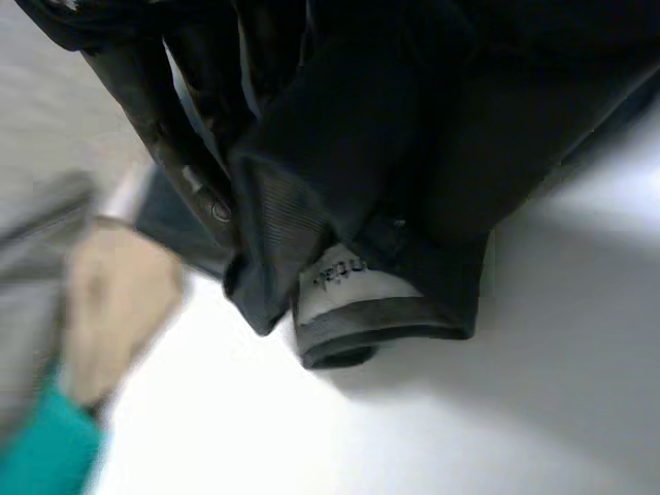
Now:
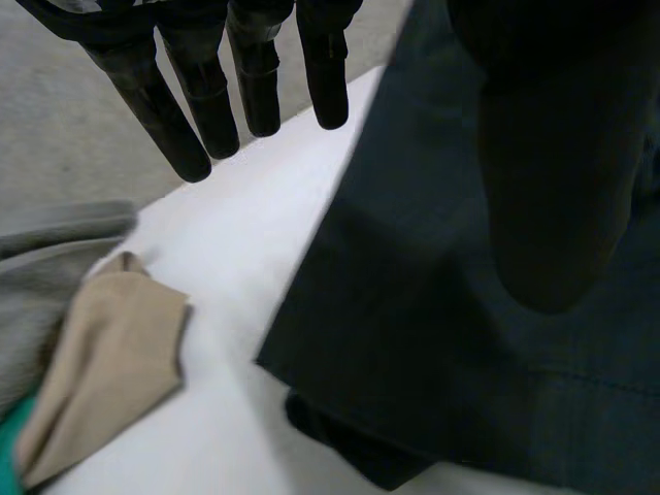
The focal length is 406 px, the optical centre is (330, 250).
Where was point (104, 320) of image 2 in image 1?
[103, 274]
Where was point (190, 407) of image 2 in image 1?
[194, 301]
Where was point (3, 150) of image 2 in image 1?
out of view
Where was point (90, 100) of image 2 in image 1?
[17, 108]
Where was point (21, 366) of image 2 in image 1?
[49, 336]
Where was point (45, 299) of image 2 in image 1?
[49, 281]
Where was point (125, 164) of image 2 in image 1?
[81, 159]
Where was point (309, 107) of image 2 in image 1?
hidden
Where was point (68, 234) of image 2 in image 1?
[42, 219]
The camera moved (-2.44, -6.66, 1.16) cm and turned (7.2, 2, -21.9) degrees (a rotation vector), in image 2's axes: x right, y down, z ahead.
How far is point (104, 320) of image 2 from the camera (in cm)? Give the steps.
In image 1: (103, 274)
Lens distortion: small
Corrected for the turn = (103, 274) rotated by (-7.2, -2, 21.9) degrees = (82, 234)
Parallax in y = 234 - 320 = -86 px
Pixels from centre = 234 - 250 = -16 px
Depth = (focal length * move down - pixels from centre * move ahead) / parallax = (406 * (-6.66) - (-16) * 1.16) / (-86) = (-2703.96 - (-18.56)) / (-86) = -2685.4 / (-86) = 31.2 cm
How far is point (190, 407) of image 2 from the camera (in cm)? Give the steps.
In image 1: (194, 301)
Lens distortion: small
Corrected for the turn = (194, 301) rotated by (-7.2, -2, 21.9) degrees = (157, 294)
Parallax in y = 294 - 407 = -113 px
Pixels from centre = 294 - 250 = 44 px
Depth = (focal length * move down - pixels from centre * move ahead) / parallax = (406 * (-6.66) - 44 * 1.16) / (-113) = (-2703.96 - 51.04) / (-113) = -2755 / (-113) = 24.4 cm
